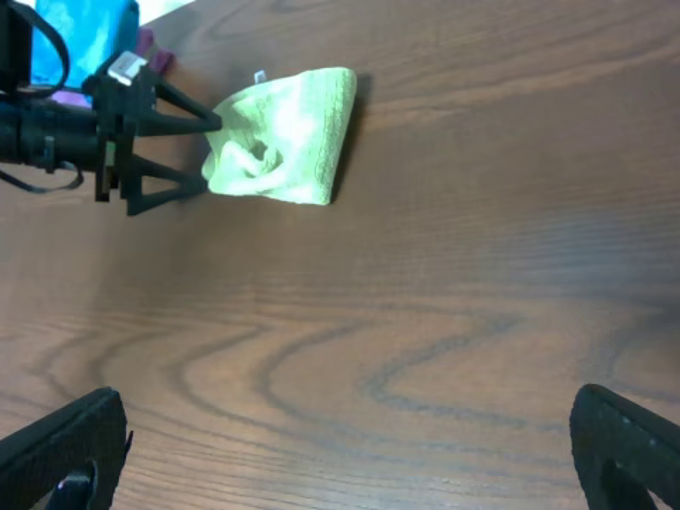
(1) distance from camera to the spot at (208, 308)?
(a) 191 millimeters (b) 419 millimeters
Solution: b
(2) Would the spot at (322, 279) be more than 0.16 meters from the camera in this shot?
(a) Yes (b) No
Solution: a
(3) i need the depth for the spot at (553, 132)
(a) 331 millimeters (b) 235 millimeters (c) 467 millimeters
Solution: a
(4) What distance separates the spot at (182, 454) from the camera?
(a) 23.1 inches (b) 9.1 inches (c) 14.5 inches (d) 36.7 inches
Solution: c
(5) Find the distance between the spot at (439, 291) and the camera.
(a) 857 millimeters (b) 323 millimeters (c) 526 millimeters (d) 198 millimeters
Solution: b
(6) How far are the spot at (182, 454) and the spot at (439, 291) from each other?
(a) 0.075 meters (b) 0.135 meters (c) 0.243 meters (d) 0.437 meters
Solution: c
